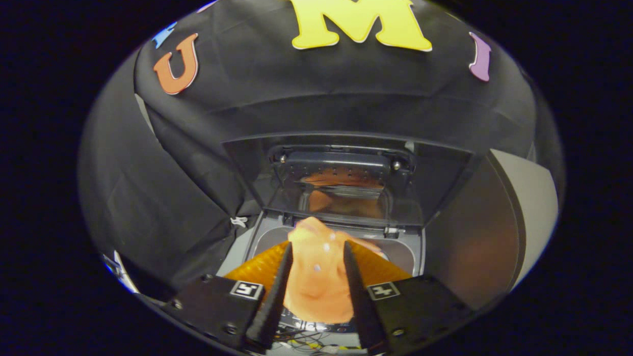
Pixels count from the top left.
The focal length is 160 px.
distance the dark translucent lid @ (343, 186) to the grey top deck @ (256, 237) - 21.6 centimeters
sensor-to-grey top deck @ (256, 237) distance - 29.7 centimeters
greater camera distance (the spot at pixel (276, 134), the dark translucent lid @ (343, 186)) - The dark translucent lid @ (343, 186)
